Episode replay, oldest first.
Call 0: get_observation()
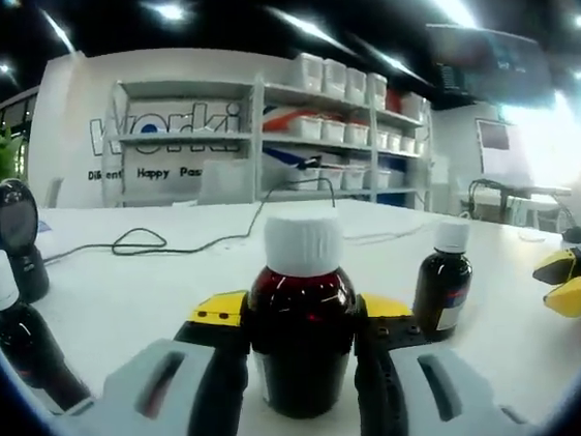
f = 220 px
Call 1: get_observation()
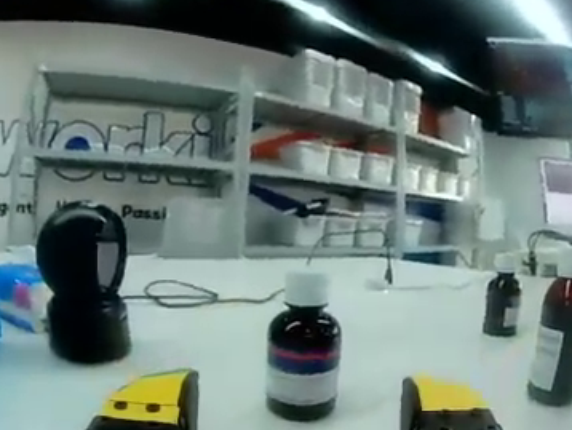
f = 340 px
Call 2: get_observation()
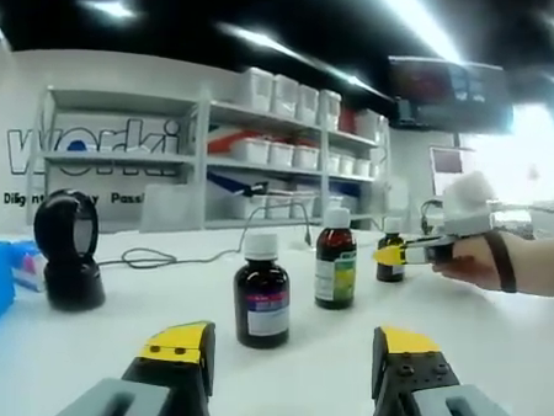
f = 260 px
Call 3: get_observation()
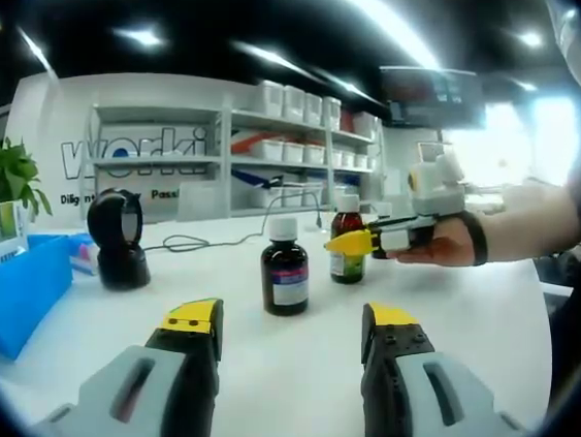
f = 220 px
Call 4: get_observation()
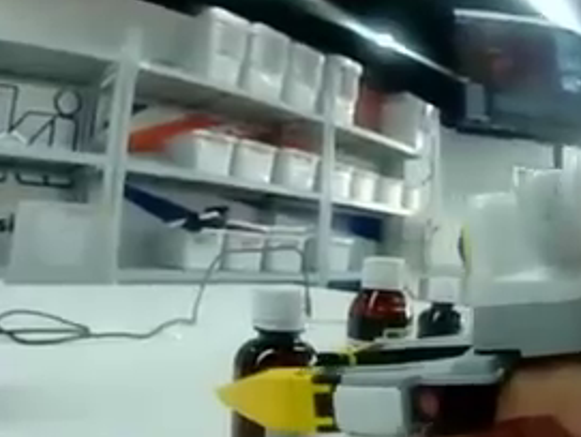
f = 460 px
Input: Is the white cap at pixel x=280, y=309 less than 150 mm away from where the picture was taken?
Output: No
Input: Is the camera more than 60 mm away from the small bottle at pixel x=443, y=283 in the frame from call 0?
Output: Yes
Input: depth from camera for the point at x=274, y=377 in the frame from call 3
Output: The camera is 132 mm from the point at x=274, y=377 in the frame from call 3.
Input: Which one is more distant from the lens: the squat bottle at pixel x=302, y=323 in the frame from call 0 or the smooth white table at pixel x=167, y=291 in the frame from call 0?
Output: The smooth white table is further away.
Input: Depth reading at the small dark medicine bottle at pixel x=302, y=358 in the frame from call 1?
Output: Roughly 185 mm from the viewpoint.
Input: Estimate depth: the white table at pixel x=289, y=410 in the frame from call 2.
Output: It's 120 mm away.
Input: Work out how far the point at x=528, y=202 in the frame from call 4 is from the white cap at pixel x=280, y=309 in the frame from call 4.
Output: About 145 mm apart.
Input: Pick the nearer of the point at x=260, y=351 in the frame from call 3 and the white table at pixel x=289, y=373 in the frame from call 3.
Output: That's the white table at pixel x=289, y=373 in the frame from call 3.
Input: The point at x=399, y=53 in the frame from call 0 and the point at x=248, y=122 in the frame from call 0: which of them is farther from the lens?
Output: The point at x=399, y=53 in the frame from call 0 is deeper.
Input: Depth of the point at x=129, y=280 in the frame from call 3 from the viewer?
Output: Depth: 250 mm.
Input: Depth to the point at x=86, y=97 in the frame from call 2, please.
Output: About 1632 mm.
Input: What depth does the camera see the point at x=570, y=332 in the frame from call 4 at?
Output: 151 mm or so.
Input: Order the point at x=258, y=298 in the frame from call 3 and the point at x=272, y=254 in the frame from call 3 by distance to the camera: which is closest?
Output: The point at x=272, y=254 in the frame from call 3 is nearer the lens.
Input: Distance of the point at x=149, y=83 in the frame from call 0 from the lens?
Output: 1476 mm, roughly.
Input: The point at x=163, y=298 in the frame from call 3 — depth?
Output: Its depth is about 238 mm.
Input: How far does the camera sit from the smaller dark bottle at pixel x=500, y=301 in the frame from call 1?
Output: Estimated at 330 mm.
